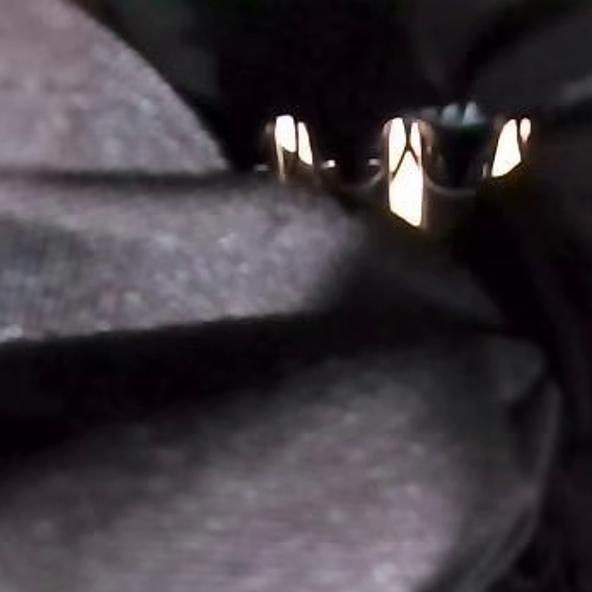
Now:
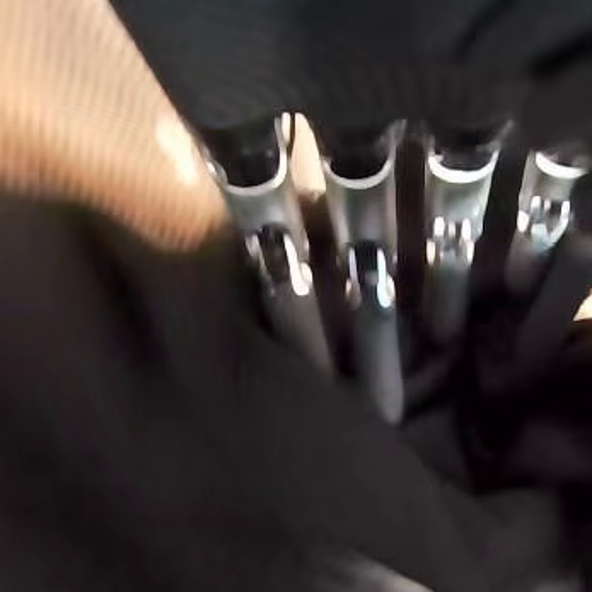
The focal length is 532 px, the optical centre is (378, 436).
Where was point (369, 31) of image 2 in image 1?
on the gripper
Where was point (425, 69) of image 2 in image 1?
on the gripper
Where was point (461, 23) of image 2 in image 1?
on the gripper
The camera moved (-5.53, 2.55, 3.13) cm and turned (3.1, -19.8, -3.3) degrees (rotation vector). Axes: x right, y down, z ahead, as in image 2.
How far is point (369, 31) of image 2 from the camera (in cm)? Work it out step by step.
Same point in image 1: it moves with the camera, so can't triangulate
Depth ≈ 5.5 cm
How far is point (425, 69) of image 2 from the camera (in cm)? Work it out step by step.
Same point in image 1: it moves with the camera, so can't triangulate
Depth ≈ 5.8 cm
